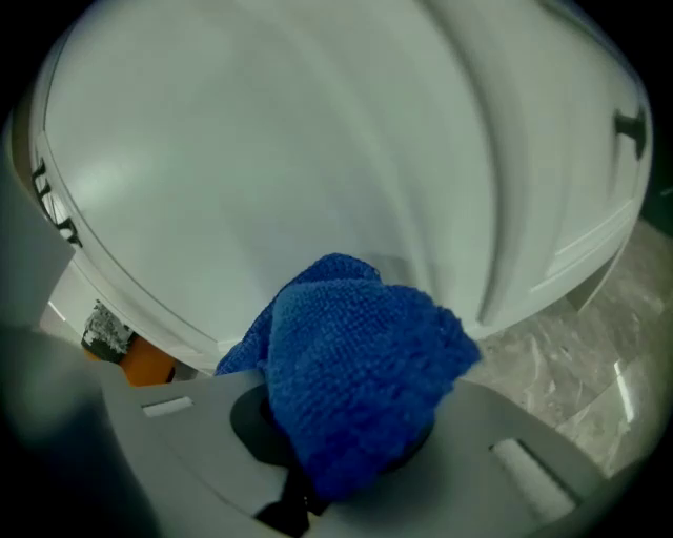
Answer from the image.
How far from the camera would you say the surface at (285, 415) is? Round it. roughly 5 cm
